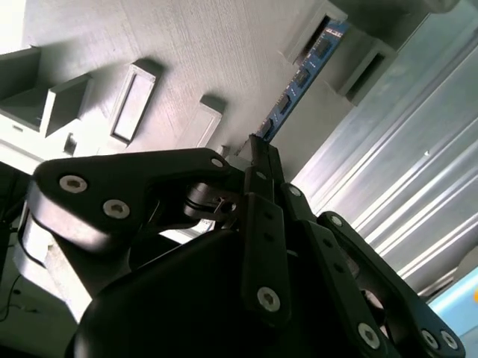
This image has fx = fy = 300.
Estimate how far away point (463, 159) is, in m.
0.221
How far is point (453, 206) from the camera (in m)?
0.242
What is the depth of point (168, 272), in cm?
6.9
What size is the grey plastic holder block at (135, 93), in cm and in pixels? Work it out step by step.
Actual size ≈ 5.9 cm
Opposite edges: (116, 140), (149, 61)
Apparent size = sqrt((149 - 116)^2 + (140 - 61)^2) = 86 px
